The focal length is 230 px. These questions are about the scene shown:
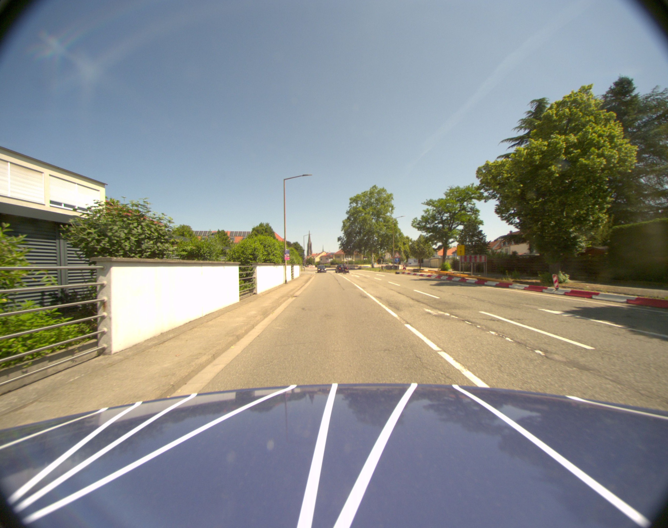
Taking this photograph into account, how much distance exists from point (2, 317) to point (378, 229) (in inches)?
2722

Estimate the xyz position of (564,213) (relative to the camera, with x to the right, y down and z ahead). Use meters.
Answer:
(14.90, -3.45, 15.24)

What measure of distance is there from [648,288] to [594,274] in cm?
543

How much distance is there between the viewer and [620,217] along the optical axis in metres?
20.1

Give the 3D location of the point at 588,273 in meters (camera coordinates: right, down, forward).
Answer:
(18.13, 0.47, 16.82)

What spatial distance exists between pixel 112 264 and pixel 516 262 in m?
30.8

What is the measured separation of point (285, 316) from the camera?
7713 millimetres

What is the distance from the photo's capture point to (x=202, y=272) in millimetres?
6700

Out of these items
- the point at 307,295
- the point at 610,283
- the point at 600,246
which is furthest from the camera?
the point at 600,246

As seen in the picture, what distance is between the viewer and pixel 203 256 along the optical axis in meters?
7.45

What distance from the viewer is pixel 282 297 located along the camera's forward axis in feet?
39.3

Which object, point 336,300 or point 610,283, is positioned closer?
point 336,300

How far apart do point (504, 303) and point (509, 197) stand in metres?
9.64

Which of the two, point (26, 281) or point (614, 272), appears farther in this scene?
point (614, 272)

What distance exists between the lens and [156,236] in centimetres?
546

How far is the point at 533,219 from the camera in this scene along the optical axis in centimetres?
1507

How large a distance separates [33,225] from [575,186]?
22131 mm

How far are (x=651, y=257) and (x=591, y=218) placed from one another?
341 centimetres

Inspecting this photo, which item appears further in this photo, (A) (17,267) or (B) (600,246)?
(B) (600,246)

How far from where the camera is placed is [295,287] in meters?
16.6

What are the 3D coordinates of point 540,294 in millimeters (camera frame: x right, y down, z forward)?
(9032, 1241, 10321)

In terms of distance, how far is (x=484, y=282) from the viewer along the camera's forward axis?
14922mm

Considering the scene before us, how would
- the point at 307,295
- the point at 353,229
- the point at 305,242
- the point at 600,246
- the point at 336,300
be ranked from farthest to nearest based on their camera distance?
the point at 353,229 → the point at 305,242 → the point at 600,246 → the point at 307,295 → the point at 336,300
